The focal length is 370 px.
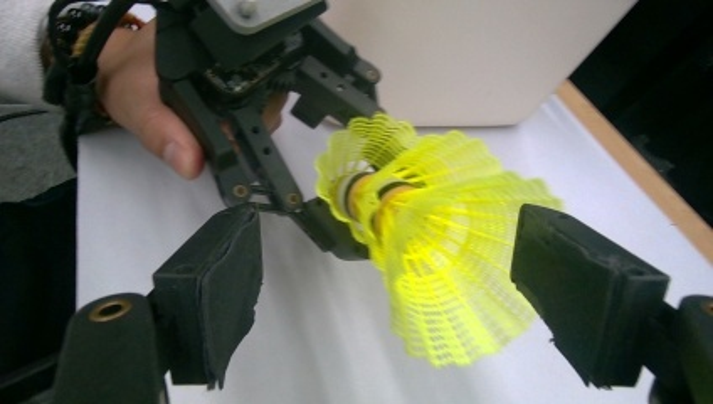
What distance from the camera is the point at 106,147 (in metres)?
0.237

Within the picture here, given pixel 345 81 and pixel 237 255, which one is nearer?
pixel 237 255

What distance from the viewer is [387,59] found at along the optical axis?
10.14 inches

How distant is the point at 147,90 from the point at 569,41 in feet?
0.991

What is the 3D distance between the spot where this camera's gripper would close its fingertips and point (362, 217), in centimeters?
4.6

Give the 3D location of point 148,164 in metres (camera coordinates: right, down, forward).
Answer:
(-0.136, -0.026, 0.240)

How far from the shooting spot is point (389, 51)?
0.825ft

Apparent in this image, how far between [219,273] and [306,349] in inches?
5.97

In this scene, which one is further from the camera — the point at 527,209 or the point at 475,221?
the point at 475,221

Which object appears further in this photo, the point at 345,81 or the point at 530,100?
the point at 530,100

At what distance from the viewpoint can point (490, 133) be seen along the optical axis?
371mm

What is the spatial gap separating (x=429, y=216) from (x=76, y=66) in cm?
19.9

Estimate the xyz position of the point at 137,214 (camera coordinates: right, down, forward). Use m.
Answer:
(-0.132, 0.007, 0.219)

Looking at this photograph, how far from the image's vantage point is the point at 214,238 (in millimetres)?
75

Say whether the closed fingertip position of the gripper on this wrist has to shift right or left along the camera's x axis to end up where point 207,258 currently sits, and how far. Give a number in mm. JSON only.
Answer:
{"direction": "left", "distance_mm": 36}

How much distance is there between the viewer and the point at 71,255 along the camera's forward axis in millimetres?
271

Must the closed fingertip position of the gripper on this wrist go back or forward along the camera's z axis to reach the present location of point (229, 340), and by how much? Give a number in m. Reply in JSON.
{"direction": "back", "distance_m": 0.039}

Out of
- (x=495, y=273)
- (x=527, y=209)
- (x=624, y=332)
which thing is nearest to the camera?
(x=624, y=332)

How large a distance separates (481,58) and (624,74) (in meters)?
1.334

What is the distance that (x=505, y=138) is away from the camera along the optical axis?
37.3cm

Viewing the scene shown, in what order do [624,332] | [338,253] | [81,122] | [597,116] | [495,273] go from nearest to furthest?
[624,332] < [495,273] < [338,253] < [81,122] < [597,116]

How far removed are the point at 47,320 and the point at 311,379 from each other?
187mm

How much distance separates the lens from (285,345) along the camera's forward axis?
0.201 metres

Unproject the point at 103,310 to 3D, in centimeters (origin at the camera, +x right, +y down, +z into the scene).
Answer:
(-4.2, 1.8, 6.0)

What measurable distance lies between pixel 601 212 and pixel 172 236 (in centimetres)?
37.1

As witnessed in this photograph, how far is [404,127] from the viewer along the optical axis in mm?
171

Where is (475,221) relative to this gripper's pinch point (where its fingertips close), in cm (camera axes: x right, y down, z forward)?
(3.9, -0.1, 3.4)
